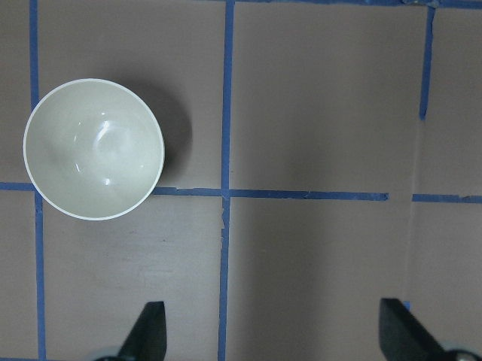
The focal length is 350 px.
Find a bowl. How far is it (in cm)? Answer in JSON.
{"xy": [94, 142], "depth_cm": 44.1}
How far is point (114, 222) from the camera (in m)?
0.45
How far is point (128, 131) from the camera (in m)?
0.44
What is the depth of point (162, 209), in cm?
44.9
